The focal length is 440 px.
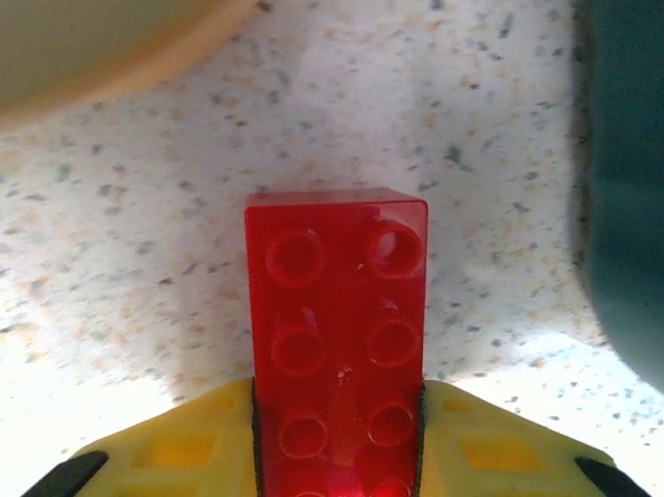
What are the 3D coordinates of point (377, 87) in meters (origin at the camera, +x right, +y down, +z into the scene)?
(0.009, -0.033, 0.089)

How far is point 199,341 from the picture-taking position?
9.4 cm

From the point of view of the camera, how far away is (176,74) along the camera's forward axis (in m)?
0.08

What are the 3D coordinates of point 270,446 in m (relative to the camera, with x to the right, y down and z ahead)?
(-0.012, 0.038, 0.083)

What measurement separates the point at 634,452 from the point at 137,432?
131 millimetres

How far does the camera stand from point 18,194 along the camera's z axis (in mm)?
82

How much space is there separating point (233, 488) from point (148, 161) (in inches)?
2.38

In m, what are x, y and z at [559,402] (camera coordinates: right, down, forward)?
(0.060, 0.041, 0.113)

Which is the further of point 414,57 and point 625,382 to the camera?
point 625,382

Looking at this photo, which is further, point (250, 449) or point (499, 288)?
point (499, 288)

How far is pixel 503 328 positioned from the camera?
10.6 cm

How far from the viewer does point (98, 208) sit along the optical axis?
0.09 metres

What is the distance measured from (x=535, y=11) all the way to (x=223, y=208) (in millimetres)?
77

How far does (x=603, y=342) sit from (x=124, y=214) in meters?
0.12

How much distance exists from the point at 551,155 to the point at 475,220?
2.3 cm

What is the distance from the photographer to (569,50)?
0.09m

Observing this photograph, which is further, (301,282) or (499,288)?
(499,288)

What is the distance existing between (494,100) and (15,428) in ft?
0.41

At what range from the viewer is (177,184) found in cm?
8.6

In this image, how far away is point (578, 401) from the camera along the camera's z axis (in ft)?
0.37

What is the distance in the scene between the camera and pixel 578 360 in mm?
111
